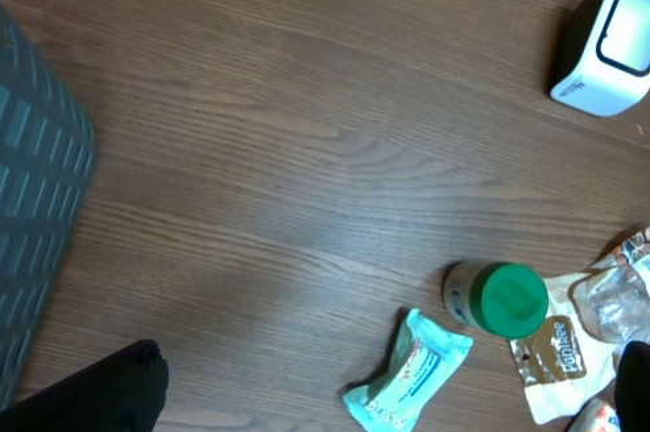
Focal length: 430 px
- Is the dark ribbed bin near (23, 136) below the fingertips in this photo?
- no
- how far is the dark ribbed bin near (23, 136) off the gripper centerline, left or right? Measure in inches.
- 8 in to the left
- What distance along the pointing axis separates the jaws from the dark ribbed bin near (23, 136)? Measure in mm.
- 167 mm
